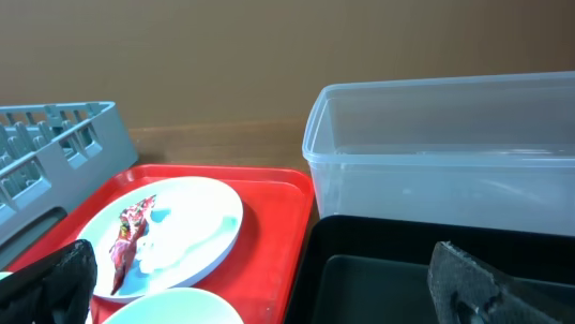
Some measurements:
1. In this wrist-cam shot, is the black tray near column 362, row 277 right of the fingers?
yes
2. gripper pushed 0.07 m where it points... still short of the black tray near column 362, row 277?
yes
3. Would you say the end effector should go up or down, in its camera view, to point directly at the black tray near column 362, row 277? Tell me briefly.
Down, as the camera sees it.
